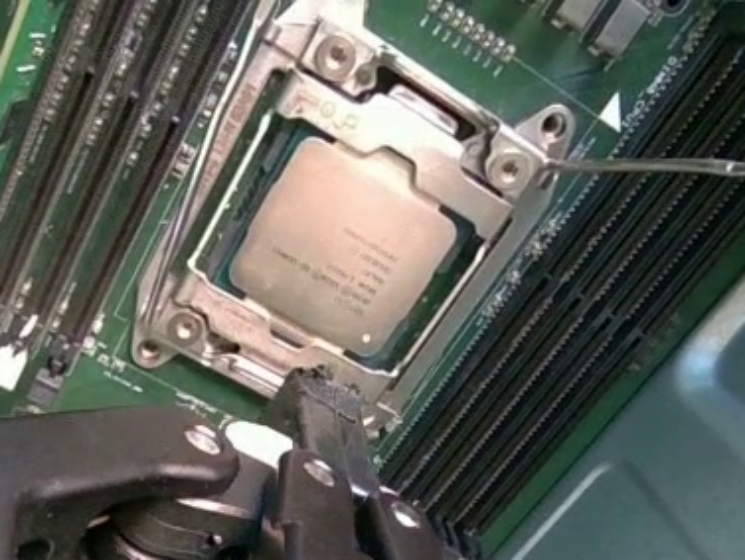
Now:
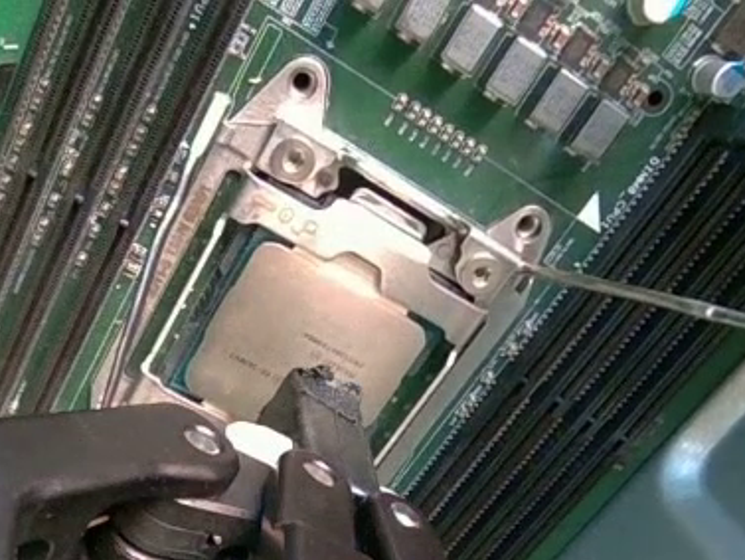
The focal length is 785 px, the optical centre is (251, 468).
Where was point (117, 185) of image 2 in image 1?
[168, 84]
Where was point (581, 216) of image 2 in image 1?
[603, 116]
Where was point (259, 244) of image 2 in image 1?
[302, 139]
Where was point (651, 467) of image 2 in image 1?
[667, 366]
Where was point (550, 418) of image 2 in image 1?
[572, 315]
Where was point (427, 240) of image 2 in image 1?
[459, 137]
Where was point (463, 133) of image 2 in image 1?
[493, 33]
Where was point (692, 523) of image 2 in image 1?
[710, 412]
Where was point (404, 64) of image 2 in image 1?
out of view
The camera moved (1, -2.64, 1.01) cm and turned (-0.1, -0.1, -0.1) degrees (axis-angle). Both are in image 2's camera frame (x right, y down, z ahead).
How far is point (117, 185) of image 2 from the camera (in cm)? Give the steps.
Same point in image 1: (168, 84)
Lens distortion: small
Corrected for the turn = (168, 84) rotated by (0.1, 0.1, 0.1) degrees = (170, 82)
Shift in y = 82 - 185 = -103 px
Pixels from centre = 82 - 468 = -386 px
Depth = (focal length * move down - pixels from centre * move ahead) / shift = (785 * (-2.64) - (-386) * 1.01) / (-103) = (-2072.4 - (-389.86)) / (-103) = -1682.54 / (-103) = 16.3 cm
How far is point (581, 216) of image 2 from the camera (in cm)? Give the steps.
Same point in image 1: (603, 116)
Lens distortion: small
Corrected for the turn = (603, 116) rotated by (0.1, 0.1, 0.1) degrees = (606, 115)
Shift in y = 115 - 216 = -101 px
Pixels from centre = 115 - 468 = -353 px
Depth = (focal length * move down - pixels from centre * move ahead) / shift = (785 * (-2.64) - (-353) * 1.01) / (-101) = (-2072.4 - (-356.53)) / (-101) = -1715.87 / (-101) = 17.0 cm
